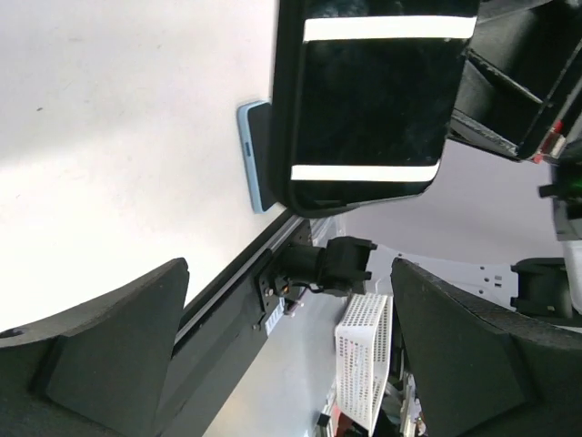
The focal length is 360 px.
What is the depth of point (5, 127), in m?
0.225
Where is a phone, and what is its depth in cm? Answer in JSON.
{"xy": [253, 116], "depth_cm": 46.7}
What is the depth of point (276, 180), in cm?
10.4
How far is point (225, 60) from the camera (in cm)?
42.2
